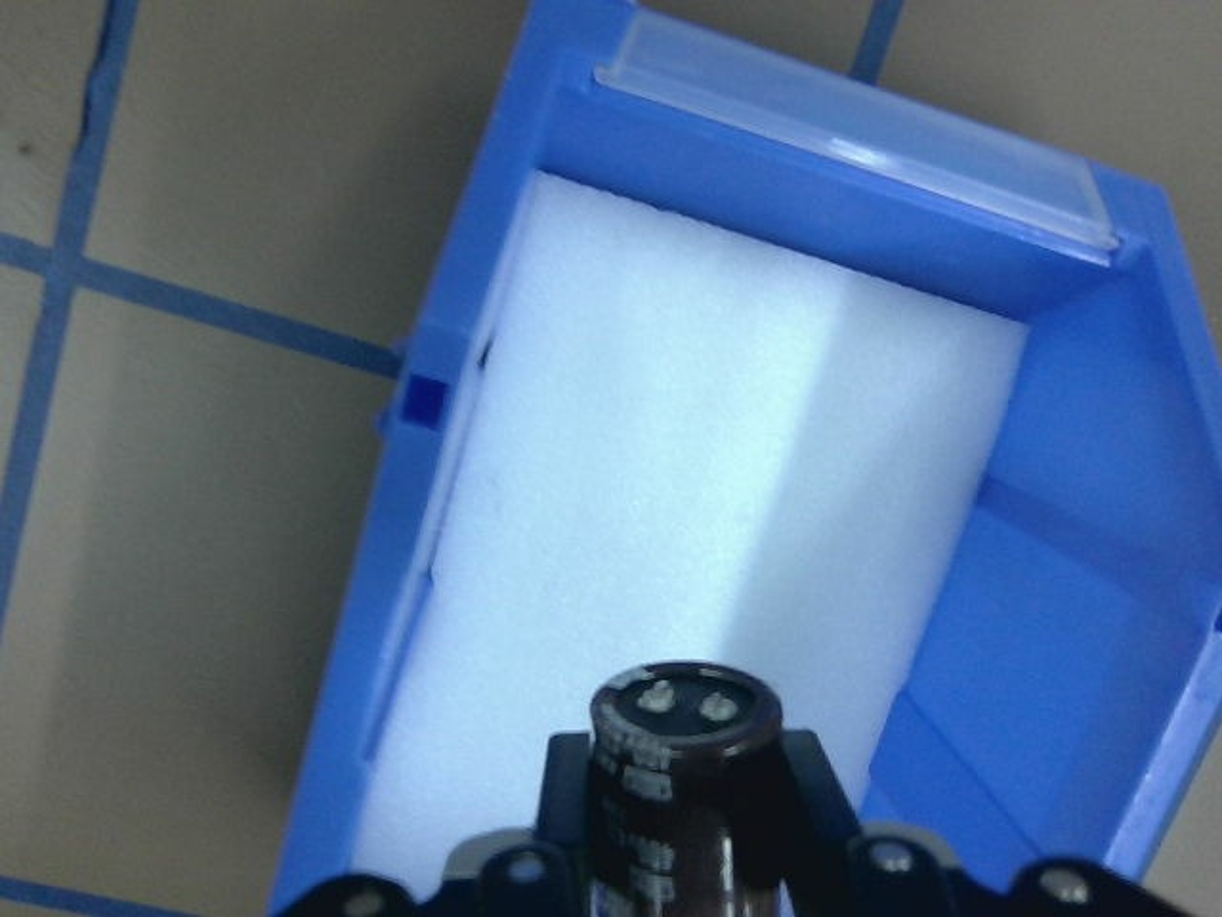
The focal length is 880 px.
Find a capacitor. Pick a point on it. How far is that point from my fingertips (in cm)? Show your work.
Where the fingertips would meet: at (682, 785), depth ~ 16.0 cm
Capacitor: at (684, 784), depth ~ 12.6 cm
Ahead = object depth - fingertip depth = 12.6 - 16.0 = -3.4 cm
Right of the fingertips ~ -0.2 cm
Down from the fingertips ~ -1.3 cm
Straight-line distance = sqrt(ahead**2 + right**2 + down**2) = sqrt((-3.4)**2 + (-0.2)**2 + (-1.3)**2) = 3.6 cm
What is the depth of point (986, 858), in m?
0.274
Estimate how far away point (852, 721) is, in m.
0.338
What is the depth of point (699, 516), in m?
0.319
